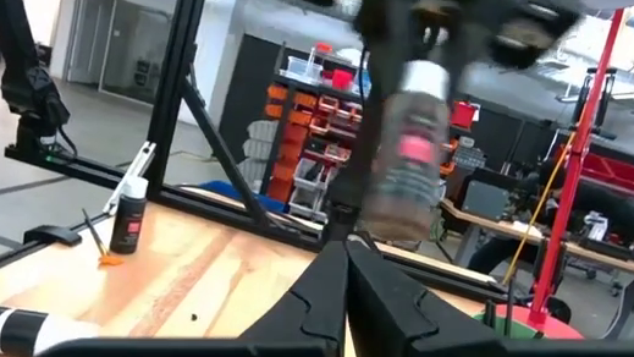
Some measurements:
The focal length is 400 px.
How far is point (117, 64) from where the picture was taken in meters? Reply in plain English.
The distance between the lens and point (117, 64) is 4.31 m.
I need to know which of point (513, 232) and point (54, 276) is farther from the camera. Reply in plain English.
Between point (513, 232) and point (54, 276), the more distant from the lens is point (513, 232).
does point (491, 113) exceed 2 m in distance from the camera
yep
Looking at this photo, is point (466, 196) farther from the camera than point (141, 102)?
nope
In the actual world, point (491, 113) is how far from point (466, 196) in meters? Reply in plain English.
The vector from point (491, 113) to point (466, 196) has a length of 1.93 m.
